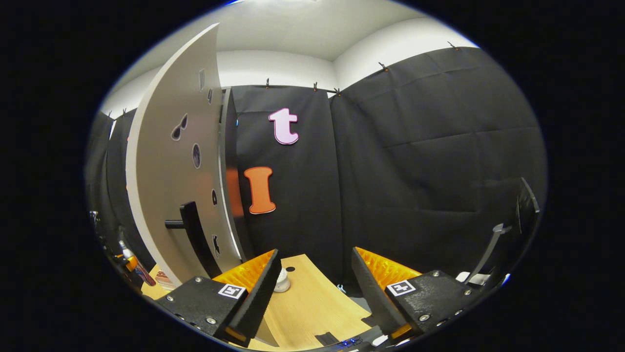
From the look of it, the surface at (325, 222) is 0.324 metres from the camera.
Relative to the surface at (427, 124), the surface at (281, 87) is further back by 0.096 metres.
The estimated distance from the surface at (317, 202) to the surface at (427, 124) is 0.256 metres.
Of the pair the surface at (317, 202) and the surface at (423, 100), the one farther out is the surface at (317, 202).
The surface at (328, 244) has a depth from the camera of 0.331 metres.
From the look of it, the surface at (253, 93) is 0.240 metres from the camera.
The direct distance between the surface at (253, 93) and the surface at (328, 244) works out to 0.395 metres.
Measured point to point, the surface at (325, 222) and the surface at (423, 100) are 0.318 metres apart.
